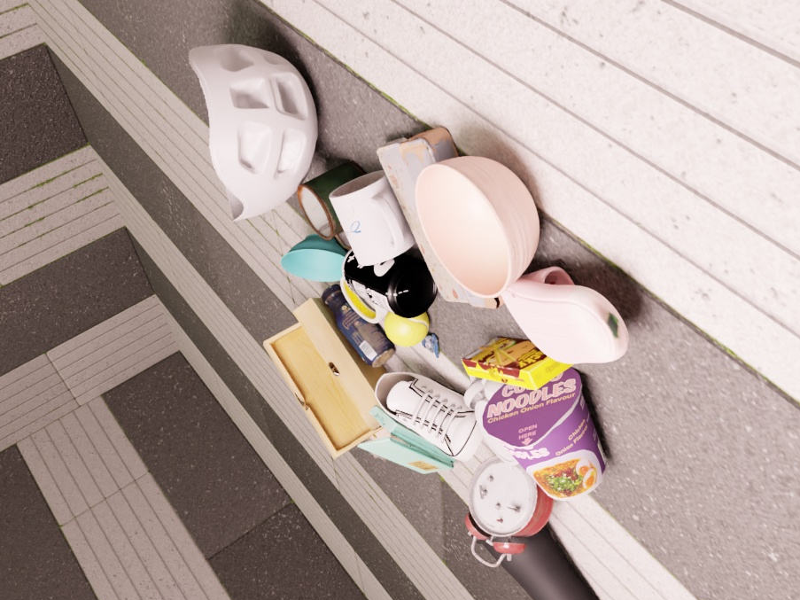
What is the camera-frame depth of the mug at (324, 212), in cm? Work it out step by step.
Edges: (347, 160), (328, 240)
Actual size parallel to the image plane ≈ 11.3 cm
Apparent size = √((347 - 328)² + (240 - 160)²) = 82 px
Focal length ≈ 810 px
Depth = focal length · actual size / apparent size = 810 · 11.3 / 82 = 111.6 cm
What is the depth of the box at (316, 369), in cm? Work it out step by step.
Edges: (295, 308), (374, 435)
Actual size parallel to the image plane ≈ 26.5 cm
Apparent size = √((374 - 295)² + (435 - 308)²) = 150 px
Depth = focal length · actual size / apparent size = 810 · 26.5 / 150 = 143.1 cm
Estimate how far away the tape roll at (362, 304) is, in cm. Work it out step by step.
Edges: (339, 284), (385, 318)
Actual size parallel to the image plane ≈ 9.2 cm
Apparent size = √((385 - 339)² + (318 - 284)²) = 57 px
Depth = focal length · actual size / apparent size = 810 · 9.2 / 57 = 130.7 cm
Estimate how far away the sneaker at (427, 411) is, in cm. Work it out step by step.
Edges: (381, 376), (480, 442)
Actual size parallel to the image plane ≈ 17.8 cm
Apparent size = √((480 - 381)² + (442 - 376)²) = 119 px
Depth = focal length · actual size / apparent size = 810 · 17.8 / 119 = 121.2 cm
